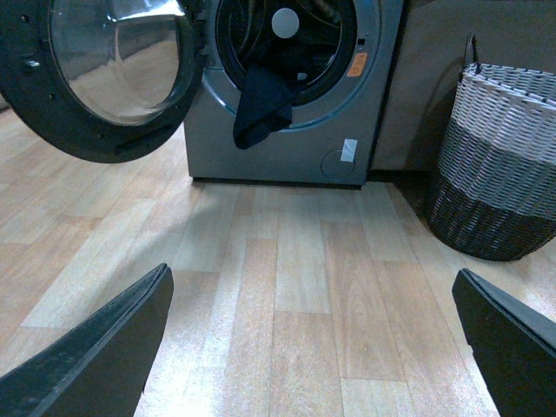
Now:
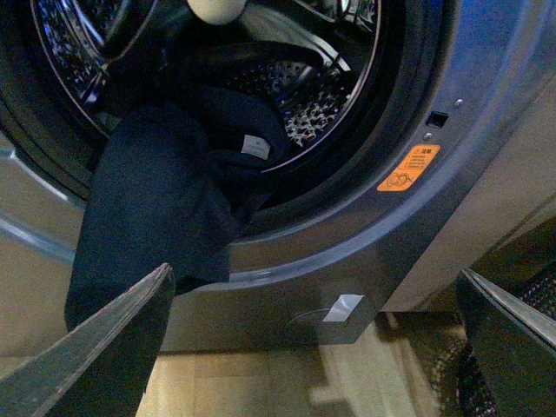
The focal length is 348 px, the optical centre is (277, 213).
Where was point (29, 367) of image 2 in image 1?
on the gripper
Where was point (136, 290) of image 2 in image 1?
on the gripper
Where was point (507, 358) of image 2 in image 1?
on the gripper
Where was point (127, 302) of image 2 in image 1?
on the gripper
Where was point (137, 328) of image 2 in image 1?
on the gripper
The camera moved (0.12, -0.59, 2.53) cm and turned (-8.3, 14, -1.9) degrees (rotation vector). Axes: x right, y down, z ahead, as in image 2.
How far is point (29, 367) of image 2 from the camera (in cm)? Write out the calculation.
Same point in image 1: it moves with the camera, so can't triangulate
Depth ≈ 6.2 cm
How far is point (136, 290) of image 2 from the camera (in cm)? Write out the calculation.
Same point in image 1: it moves with the camera, so can't triangulate
Depth ≈ 8.4 cm
